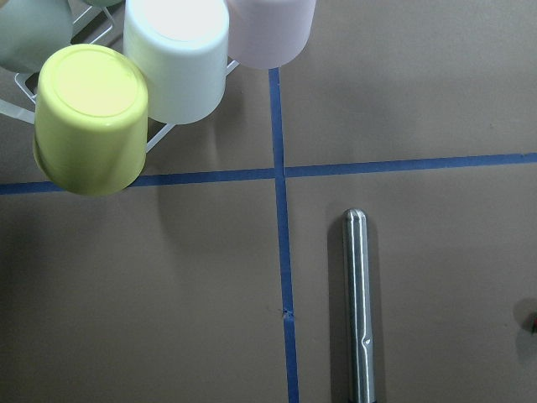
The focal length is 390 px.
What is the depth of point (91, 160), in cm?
23.8
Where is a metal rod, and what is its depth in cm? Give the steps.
Location: (355, 234)
Edge pixels: (349, 306), (370, 305)
Apparent size = sqrt((370 - 349)^2 + (306 - 305)^2) = 21 px
Actual size ≈ 1.9 cm
Depth = focal length * actual size / apparent size = 390 * 1.9 / 21 = 35.3 cm
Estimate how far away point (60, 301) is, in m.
0.363
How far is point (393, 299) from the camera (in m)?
0.369
